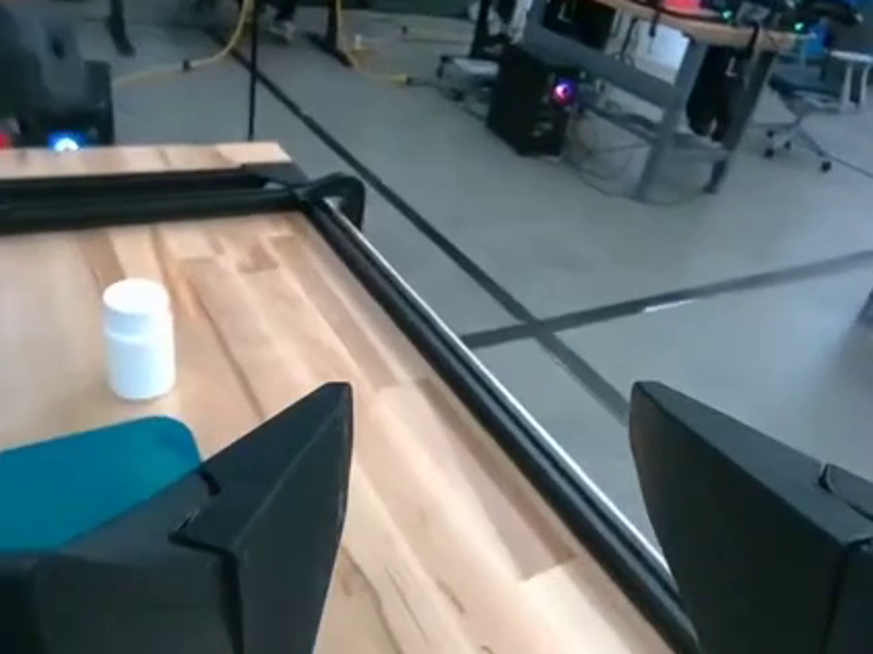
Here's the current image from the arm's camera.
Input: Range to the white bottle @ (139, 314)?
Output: 0.397 meters
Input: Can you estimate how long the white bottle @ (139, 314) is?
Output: 0.078 meters
